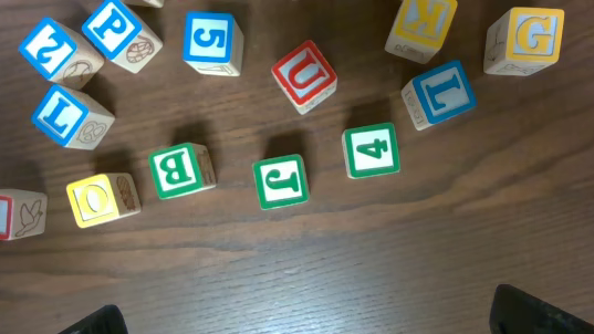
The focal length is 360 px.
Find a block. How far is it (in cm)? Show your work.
Pixel: (304, 73)
Edges: (284, 93), (326, 62)
Apparent span = sqrt((326 - 284)^2 + (93 - 62)^2) = 52 px
Real span ≈ 3.1 cm
Depth = focal length * real span / apparent span = 360 * 3.1 / 52 = 21.5 cm
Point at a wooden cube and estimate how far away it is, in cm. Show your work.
Pixel: (7, 219)
Edges: (8, 189), (8, 239)
Apparent span = 239 - 189 = 50 px
Real span ≈ 3.3 cm
Depth = focal length * real span / apparent span = 360 * 3.3 / 50 = 23.8 cm
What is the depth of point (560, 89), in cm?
23.5
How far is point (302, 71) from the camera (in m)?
0.22
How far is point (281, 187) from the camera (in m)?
0.22
